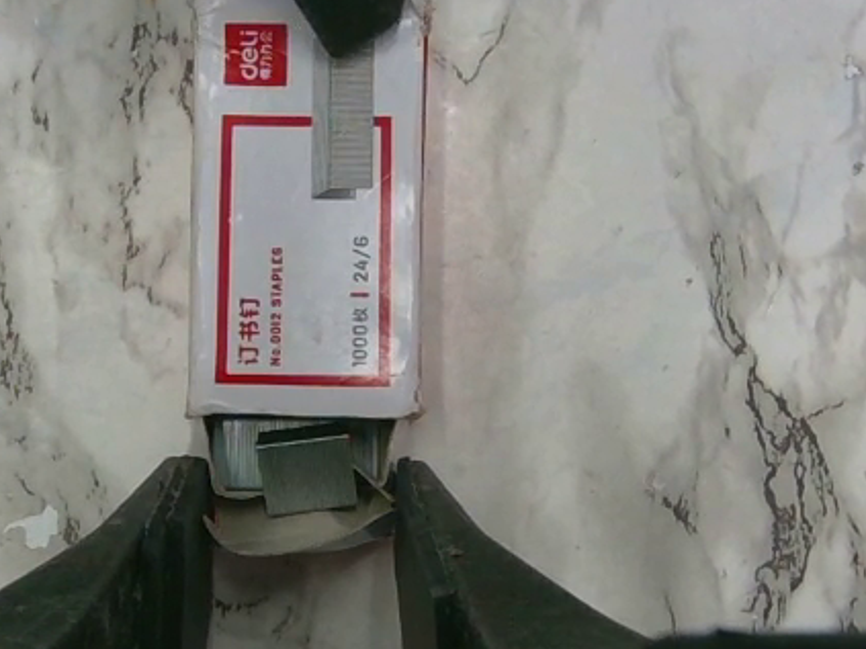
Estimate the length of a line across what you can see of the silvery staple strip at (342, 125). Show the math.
Actual size ~ 2.2 cm
Opposite edges: (342, 58), (342, 197)
Size in pixels = 197 - 58 = 139 px
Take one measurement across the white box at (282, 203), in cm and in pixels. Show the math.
Actual size ~ 3.5 cm
Opposite edges: (194, 202), (417, 207)
Size in pixels = sqrt((417 - 194)**2 + (207 - 202)**2) = 223 px
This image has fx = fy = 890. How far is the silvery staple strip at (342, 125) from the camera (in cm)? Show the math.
Distance = focal length * actual size / size in pixels = 890 * 2.2 / 139 = 14.1 cm
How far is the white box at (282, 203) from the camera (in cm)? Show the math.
Distance = focal length * actual size / size in pixels = 890 * 3.5 / 223 = 14.0 cm
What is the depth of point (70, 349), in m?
0.155
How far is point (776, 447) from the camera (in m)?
0.153
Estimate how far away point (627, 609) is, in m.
0.152
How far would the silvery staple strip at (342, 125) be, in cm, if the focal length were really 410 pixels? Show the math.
Distance = focal length * actual size / size in pixels = 410 * 2.2 / 139 = 6.5 cm
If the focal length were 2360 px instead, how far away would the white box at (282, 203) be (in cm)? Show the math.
Distance = focal length * actual size / size in pixels = 2360 * 3.5 / 223 = 37.0 cm
